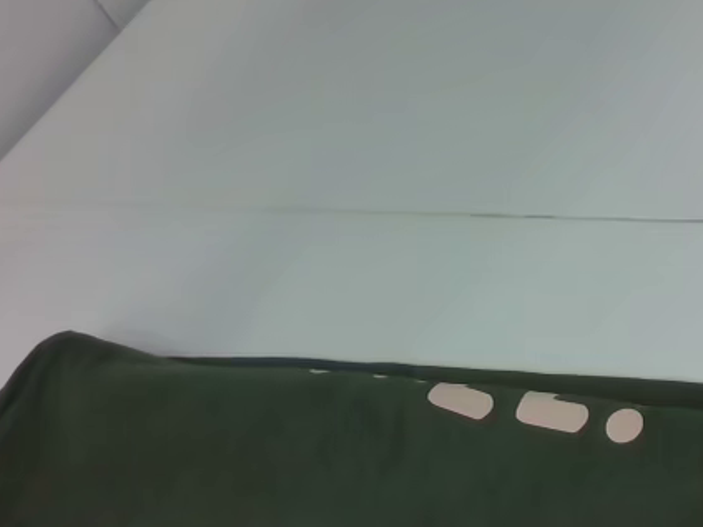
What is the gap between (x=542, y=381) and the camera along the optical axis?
0.388 metres

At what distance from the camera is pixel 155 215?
693 mm

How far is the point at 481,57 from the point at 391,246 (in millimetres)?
159

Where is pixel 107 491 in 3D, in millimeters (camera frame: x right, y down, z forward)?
(-107, 100, 456)

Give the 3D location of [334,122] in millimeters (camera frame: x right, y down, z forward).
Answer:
(-11, -91, 652)

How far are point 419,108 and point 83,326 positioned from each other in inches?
9.69

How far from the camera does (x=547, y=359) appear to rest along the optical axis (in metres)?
0.410

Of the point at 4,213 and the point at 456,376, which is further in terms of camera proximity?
the point at 4,213

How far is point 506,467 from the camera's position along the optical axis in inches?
13.75

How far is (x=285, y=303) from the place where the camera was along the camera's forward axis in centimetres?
53.9

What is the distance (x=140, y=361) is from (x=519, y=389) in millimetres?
207

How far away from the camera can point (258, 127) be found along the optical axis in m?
0.706

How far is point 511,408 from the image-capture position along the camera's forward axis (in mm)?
370

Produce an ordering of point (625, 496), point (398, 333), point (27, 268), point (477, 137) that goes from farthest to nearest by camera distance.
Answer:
point (27, 268)
point (477, 137)
point (398, 333)
point (625, 496)

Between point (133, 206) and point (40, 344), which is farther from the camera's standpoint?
point (133, 206)

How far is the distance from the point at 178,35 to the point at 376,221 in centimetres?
44.1

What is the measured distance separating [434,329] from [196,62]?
46.5 centimetres

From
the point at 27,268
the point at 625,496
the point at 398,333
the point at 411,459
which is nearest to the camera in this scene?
the point at 625,496

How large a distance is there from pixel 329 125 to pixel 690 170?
27.0 centimetres

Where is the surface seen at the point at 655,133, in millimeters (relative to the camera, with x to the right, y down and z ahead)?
(146, -63, 477)

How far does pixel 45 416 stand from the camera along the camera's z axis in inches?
20.04

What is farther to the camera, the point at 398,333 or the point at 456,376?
the point at 398,333

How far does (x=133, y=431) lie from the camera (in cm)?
46.7
